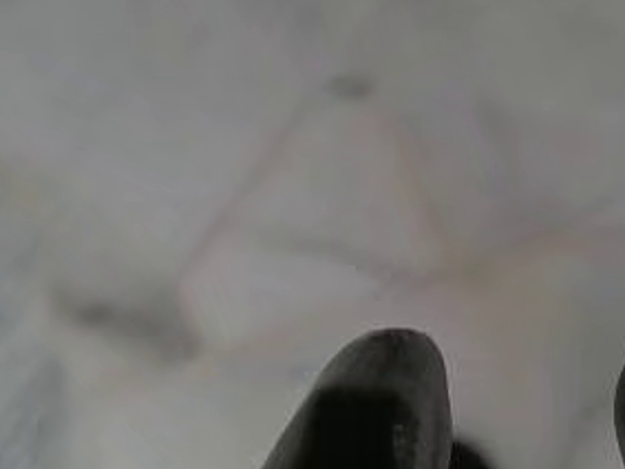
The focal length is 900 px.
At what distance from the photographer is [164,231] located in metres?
0.727

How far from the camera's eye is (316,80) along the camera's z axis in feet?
2.379

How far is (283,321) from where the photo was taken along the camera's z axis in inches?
27.34

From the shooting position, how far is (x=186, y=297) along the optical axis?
2.341 feet

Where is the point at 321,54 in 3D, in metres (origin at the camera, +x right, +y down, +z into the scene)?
(0.009, -0.141, 0.732)

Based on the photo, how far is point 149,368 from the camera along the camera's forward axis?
0.713 metres

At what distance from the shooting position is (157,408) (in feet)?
2.323

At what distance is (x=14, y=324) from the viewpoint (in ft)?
2.436

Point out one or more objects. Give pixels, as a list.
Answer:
- marble floor (199, 102)

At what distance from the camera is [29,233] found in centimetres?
75.8

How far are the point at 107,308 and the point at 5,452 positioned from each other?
135mm

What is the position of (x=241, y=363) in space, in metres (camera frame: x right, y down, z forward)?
(-0.052, 0.099, 0.698)
